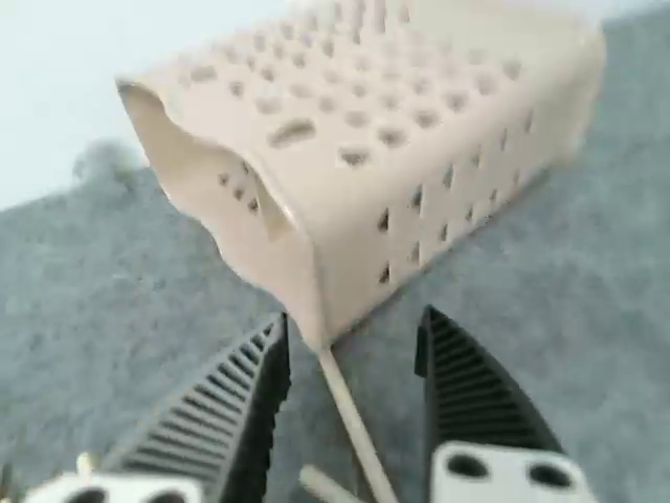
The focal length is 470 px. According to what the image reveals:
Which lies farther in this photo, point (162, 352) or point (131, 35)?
point (131, 35)

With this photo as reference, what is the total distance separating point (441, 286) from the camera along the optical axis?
19.1 centimetres

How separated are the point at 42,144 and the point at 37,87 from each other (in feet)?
0.108

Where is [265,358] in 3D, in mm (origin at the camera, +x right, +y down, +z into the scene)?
(-16, 24, 108)

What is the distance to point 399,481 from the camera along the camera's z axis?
5.81 inches

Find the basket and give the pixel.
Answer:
(398,136)

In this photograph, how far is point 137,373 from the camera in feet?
0.614

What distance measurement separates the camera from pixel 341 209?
140 millimetres

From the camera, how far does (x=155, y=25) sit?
26.0 cm

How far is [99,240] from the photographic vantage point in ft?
0.781

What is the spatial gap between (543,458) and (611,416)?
93 mm

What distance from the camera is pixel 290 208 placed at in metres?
0.137

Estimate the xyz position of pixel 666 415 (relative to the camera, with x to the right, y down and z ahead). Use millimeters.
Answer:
(104, 50, 147)

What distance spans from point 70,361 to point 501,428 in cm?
17.7

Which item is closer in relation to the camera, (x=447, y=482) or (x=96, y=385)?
(x=447, y=482)

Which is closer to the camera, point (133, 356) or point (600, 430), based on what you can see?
point (600, 430)

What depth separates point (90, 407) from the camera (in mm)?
181

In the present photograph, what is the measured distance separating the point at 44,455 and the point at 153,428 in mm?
119
